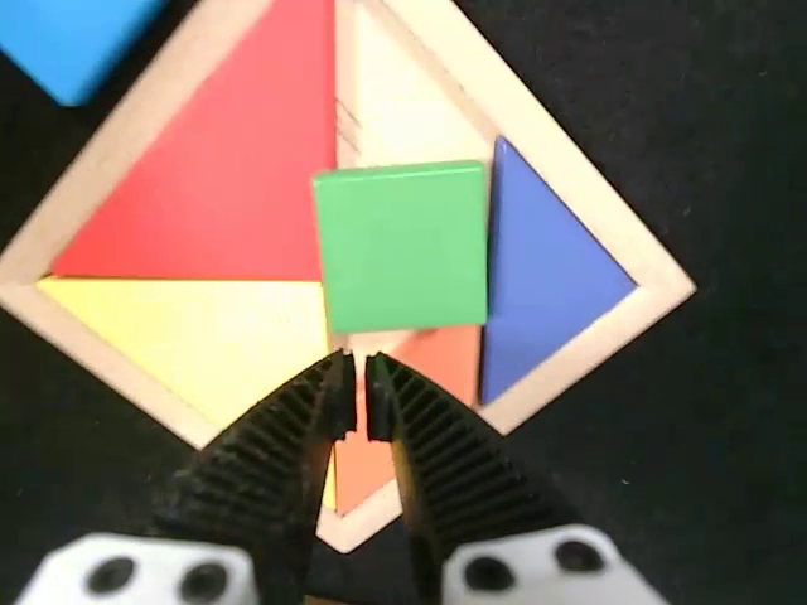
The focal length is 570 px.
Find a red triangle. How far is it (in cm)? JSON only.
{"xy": [214, 204], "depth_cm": 12.9}
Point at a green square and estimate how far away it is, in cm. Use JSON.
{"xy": [401, 227], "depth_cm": 12.5}
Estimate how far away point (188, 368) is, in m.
0.148
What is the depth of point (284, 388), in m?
0.113
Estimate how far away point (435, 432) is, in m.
0.105
